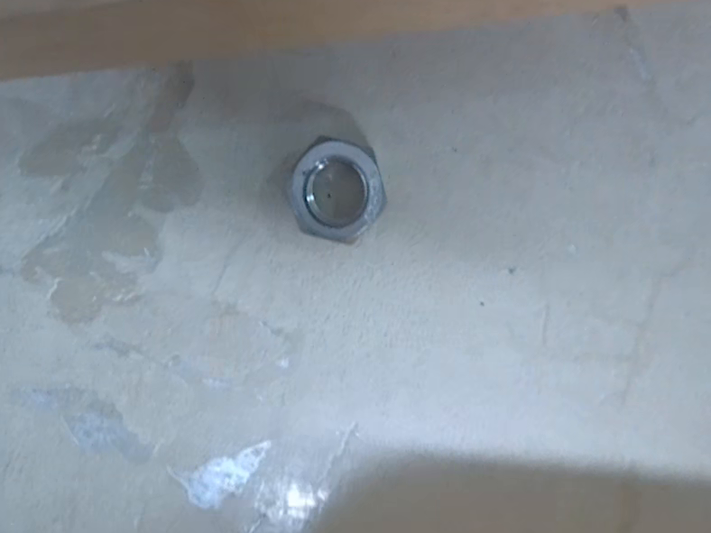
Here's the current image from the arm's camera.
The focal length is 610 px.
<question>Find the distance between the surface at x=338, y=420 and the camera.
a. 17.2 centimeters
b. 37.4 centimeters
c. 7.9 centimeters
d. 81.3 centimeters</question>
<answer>a</answer>
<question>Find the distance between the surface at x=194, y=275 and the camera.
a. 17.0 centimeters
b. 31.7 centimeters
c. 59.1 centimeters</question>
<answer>a</answer>
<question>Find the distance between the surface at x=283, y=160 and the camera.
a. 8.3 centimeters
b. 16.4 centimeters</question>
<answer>b</answer>
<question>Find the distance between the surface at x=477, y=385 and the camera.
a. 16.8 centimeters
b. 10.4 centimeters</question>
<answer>a</answer>
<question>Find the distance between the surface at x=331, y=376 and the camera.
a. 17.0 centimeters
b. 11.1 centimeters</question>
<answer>a</answer>
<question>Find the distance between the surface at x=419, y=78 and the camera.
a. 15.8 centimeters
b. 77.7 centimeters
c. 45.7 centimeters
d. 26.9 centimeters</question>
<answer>a</answer>
